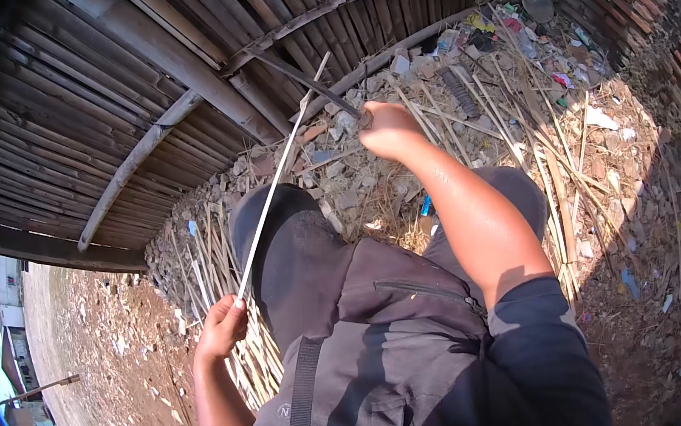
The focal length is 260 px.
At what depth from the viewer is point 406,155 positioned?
35.1 centimetres

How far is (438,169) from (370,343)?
24.1 cm

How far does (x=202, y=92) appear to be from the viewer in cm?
58.1

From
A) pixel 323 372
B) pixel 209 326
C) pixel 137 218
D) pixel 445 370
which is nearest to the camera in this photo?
pixel 445 370

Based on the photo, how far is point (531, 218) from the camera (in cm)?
31.8

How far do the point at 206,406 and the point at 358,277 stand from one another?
0.341m

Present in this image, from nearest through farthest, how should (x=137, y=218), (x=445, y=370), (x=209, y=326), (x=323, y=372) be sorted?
(x=445, y=370) < (x=323, y=372) < (x=209, y=326) < (x=137, y=218)

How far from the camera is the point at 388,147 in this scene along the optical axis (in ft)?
1.187

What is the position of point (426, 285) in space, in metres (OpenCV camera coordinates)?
(0.106, 0.090, 0.304)

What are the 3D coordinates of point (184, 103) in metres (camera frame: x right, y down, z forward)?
(-0.430, -0.300, 0.579)

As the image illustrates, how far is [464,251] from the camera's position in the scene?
12.23 inches

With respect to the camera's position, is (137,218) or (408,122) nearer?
(408,122)

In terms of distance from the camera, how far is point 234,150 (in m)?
0.887

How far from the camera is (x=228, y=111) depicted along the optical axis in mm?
669

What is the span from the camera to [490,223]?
0.271 meters

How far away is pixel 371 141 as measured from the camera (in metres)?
0.379

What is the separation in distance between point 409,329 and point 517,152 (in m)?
0.674

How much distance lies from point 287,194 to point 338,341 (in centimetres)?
25.8

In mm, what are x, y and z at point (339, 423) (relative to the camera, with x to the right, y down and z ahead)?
(-3, 196, 186)

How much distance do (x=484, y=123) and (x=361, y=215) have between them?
50.5cm

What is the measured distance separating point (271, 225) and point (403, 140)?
24.2cm

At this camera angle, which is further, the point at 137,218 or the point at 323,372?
the point at 137,218
